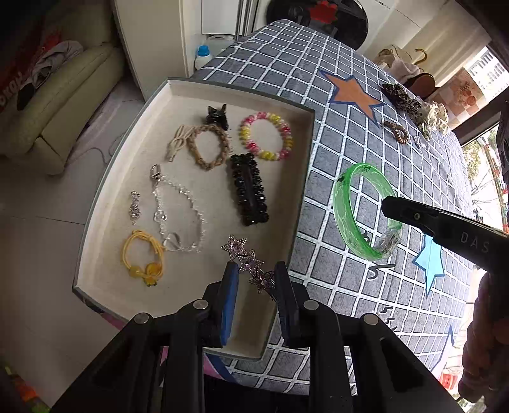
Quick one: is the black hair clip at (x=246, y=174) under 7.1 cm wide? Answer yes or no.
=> Yes.
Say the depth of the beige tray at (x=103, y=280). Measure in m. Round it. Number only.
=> 0.18
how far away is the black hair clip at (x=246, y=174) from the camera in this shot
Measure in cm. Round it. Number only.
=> 22
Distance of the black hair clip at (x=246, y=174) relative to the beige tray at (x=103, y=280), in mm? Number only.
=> 219
